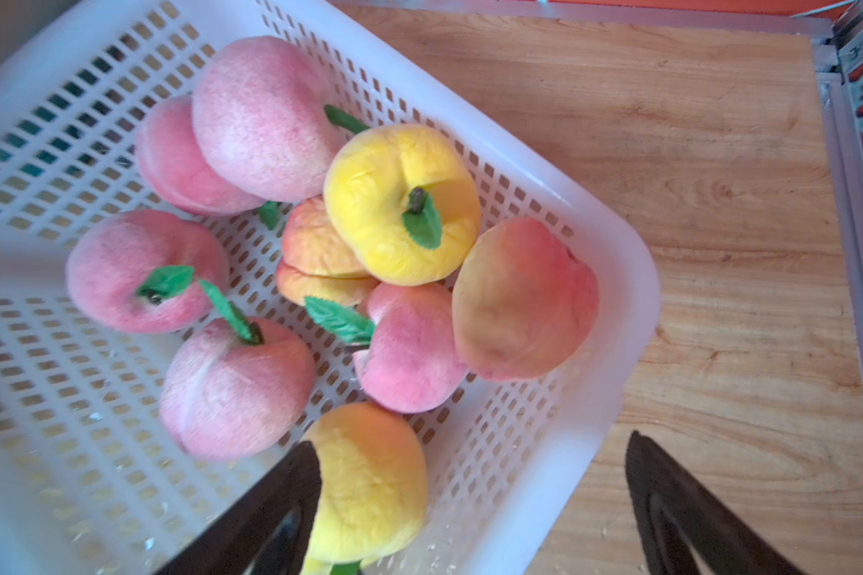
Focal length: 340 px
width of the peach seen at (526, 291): 6.8 cm
